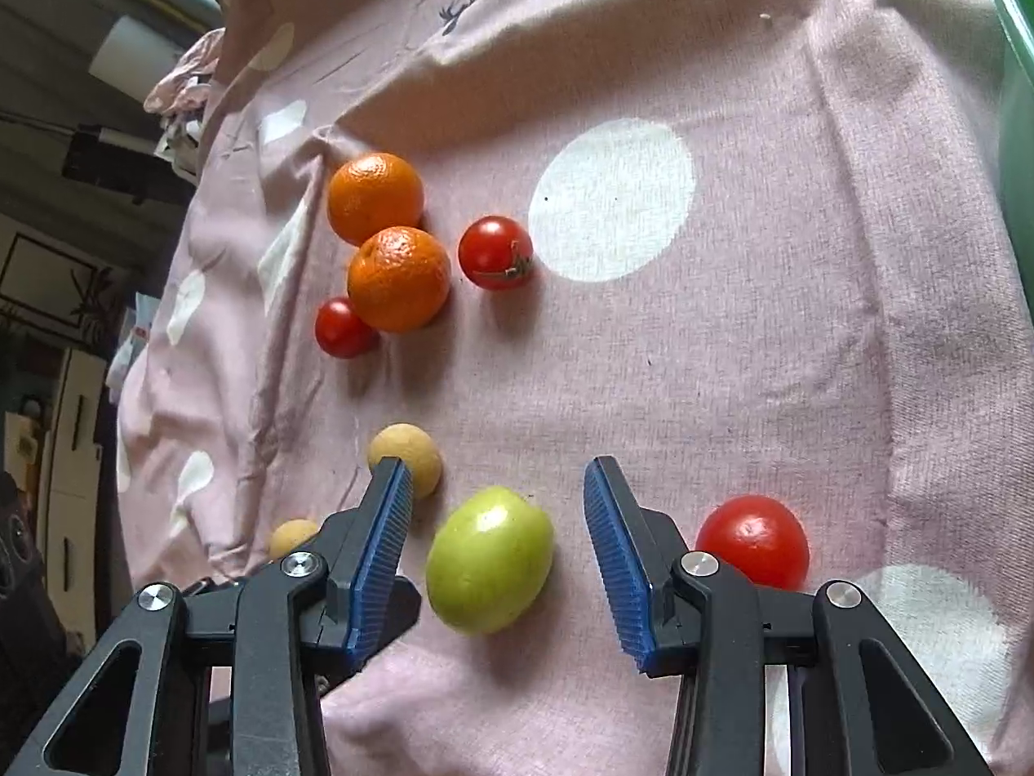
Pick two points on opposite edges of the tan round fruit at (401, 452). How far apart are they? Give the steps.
Real size ≈ 2.8 cm
Endpoints: (375, 436), (440, 477)
Size in the image = sqrt((440 - 375)^2 + (477 - 436)^2) = 77 px
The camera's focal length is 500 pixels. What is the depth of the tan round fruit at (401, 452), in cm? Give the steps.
Depth = focal length * real size / size in the image = 500 * 2.8 / 77 = 18.2 cm
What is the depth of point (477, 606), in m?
0.121
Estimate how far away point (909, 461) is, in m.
0.084
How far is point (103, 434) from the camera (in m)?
1.558
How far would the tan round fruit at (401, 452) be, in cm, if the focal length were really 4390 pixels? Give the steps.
Depth = focal length * real size / size in the image = 4390 * 2.8 / 77 = 159.6 cm
